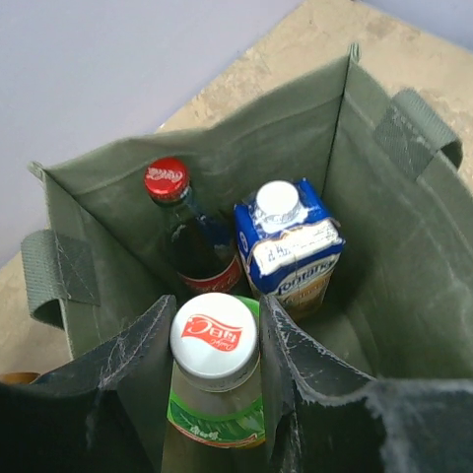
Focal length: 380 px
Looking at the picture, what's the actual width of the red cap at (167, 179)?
2.6cm
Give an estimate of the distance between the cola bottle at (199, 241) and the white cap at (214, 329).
18.5cm
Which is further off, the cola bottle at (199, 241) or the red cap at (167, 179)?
The cola bottle
